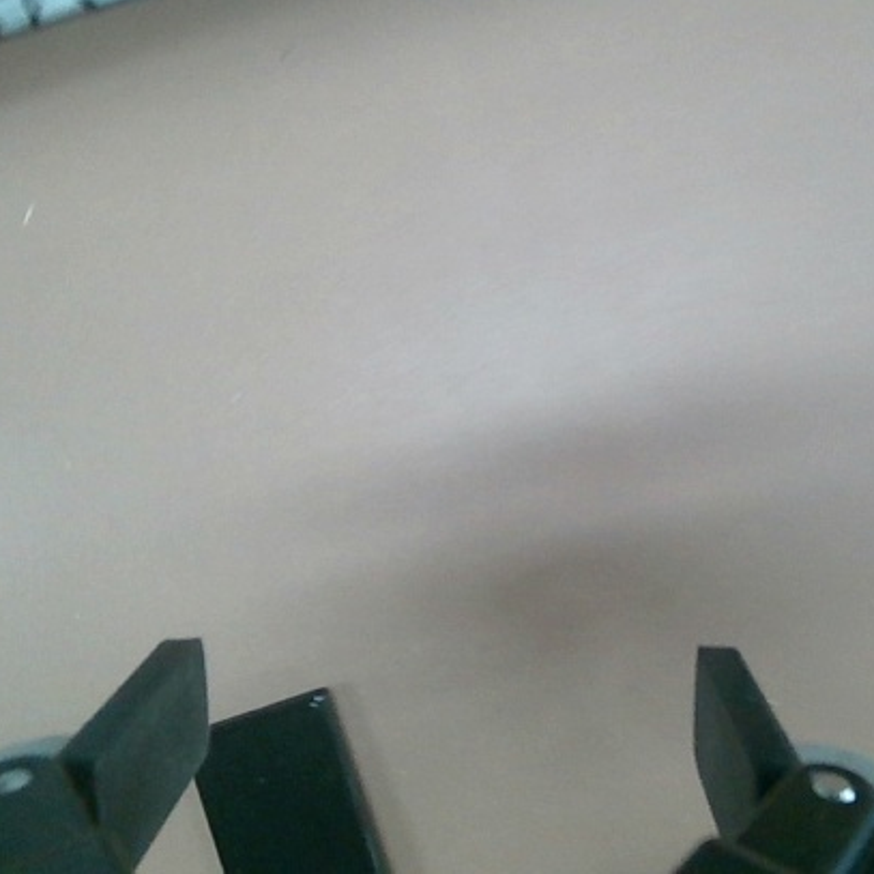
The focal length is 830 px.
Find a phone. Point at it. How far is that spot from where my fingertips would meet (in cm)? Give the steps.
Where the fingertips would meet: at (459, 664), depth ≈ 16.4 cm
Phone: at (288, 789), depth ≈ 38.5 cm
Ahead = object depth - fingertip depth = 38.5 - 16.4 = 22.1 cm
Right of the fingertips ≈ -9.5 cm
Down from the fingertips ≈ 14.0 cm
Distance = √(ahead² + right² + down²) = √(22.1² + (-9.5)² + 14.0²) = 27.8 cm
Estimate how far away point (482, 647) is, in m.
0.386
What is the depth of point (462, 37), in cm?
39.5
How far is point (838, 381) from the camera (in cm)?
37.9
